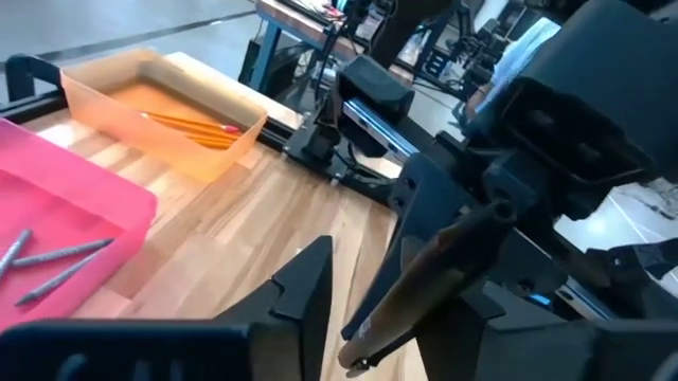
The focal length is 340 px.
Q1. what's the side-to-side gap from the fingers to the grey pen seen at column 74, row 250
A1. Left 295 millimetres

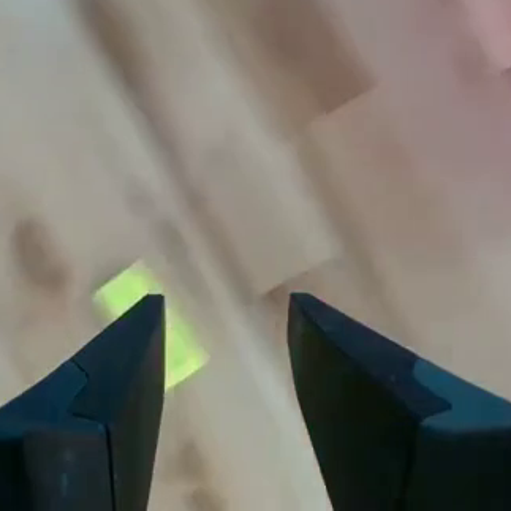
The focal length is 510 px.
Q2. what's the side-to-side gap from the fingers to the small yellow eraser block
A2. Left 30 millimetres

